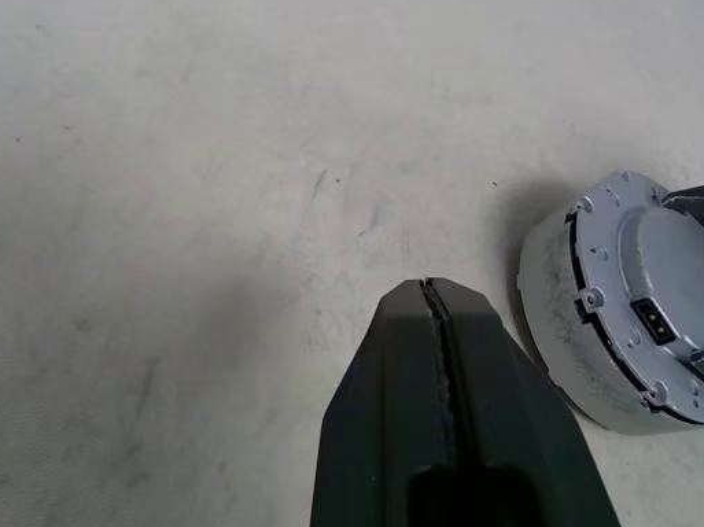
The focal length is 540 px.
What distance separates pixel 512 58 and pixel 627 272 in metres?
0.142

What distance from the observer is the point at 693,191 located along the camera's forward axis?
0.201 metres

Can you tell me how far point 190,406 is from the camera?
13.9 centimetres

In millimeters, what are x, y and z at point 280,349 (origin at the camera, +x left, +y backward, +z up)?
(20, -156, -25)

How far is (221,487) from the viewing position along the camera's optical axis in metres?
0.136

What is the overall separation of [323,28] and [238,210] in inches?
3.75

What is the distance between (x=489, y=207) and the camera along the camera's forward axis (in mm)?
216

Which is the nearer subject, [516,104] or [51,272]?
[51,272]

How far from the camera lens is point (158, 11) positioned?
0.594 ft

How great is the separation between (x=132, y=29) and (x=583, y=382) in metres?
0.187

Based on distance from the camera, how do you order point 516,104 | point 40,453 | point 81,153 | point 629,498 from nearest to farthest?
point 40,453, point 81,153, point 629,498, point 516,104

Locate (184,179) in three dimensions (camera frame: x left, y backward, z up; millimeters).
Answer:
(50, -162, 25)

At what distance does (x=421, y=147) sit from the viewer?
8.40 inches

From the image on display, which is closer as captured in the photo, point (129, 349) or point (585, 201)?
point (129, 349)

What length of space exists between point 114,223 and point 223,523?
0.083m

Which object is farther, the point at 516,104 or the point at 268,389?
the point at 516,104

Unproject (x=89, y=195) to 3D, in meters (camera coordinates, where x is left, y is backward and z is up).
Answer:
(0.071, -0.148, 0.019)

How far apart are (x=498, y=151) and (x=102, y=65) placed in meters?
0.157

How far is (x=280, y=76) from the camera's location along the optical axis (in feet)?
0.640

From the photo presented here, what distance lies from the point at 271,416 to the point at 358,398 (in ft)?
0.290

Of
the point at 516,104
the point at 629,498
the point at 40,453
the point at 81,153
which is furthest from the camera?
the point at 516,104

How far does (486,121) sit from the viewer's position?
0.238 m

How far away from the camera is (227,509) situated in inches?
5.29
